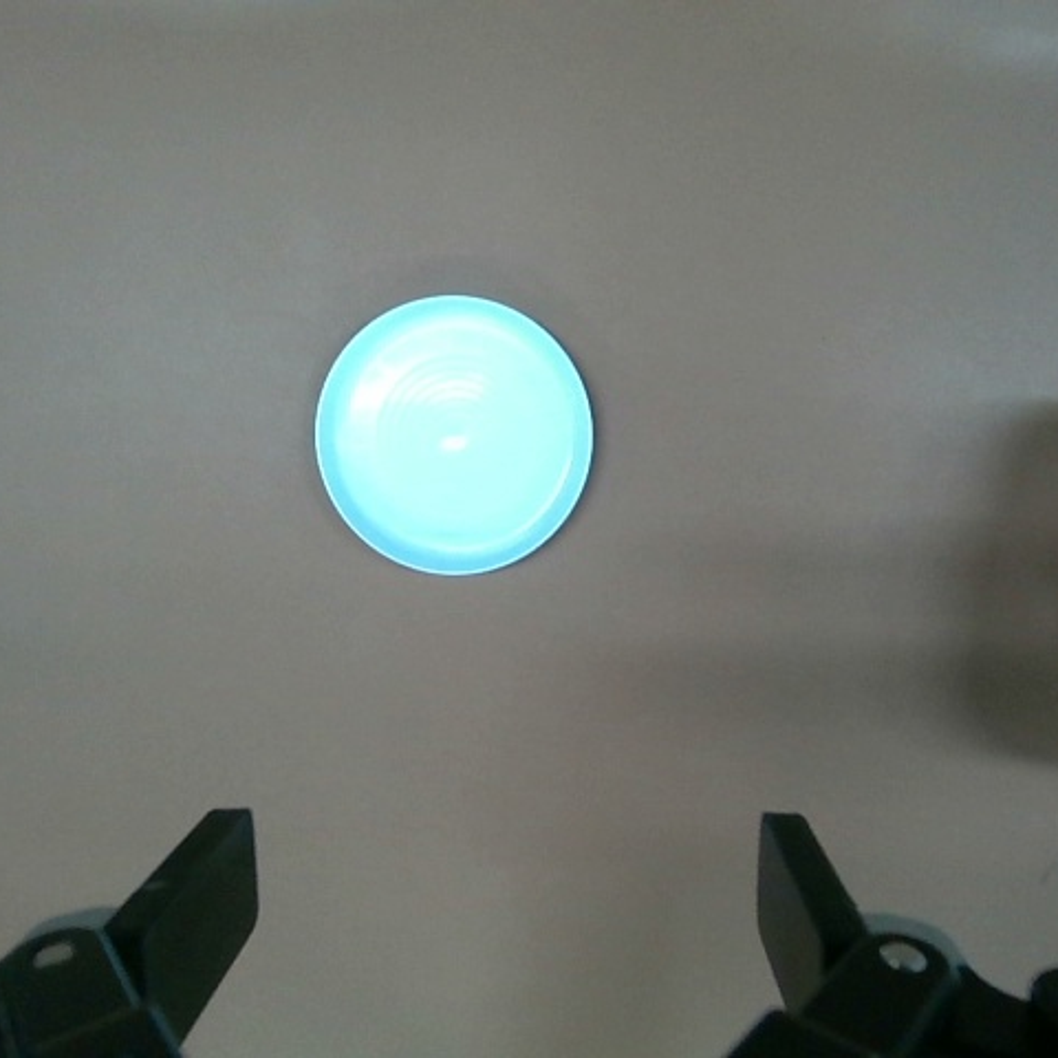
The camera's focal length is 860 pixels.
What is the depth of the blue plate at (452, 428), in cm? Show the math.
Actual size ≈ 18.6 cm
Edge pixels: (454, 296), (454, 574)
Size in pixels = 574 − 296 = 278 px
Distance from the camera = focal length × actual size ÷ size in pixels = 860 × 18.6 ÷ 278 = 57.5 cm
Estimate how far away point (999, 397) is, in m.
0.582
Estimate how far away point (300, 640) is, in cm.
60.6
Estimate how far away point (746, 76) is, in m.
0.561
